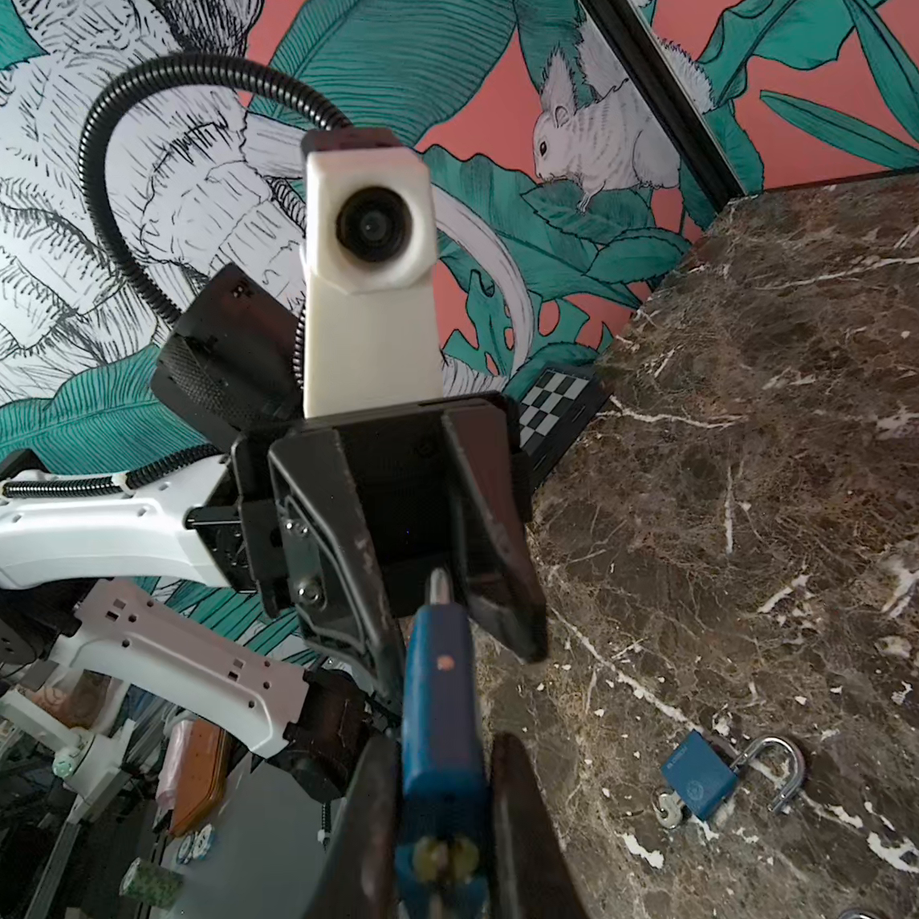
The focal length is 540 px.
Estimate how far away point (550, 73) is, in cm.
68.9
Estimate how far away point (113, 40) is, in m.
0.57
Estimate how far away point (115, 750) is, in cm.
116.6
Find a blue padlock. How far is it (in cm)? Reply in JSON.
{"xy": [440, 708], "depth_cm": 8.0}
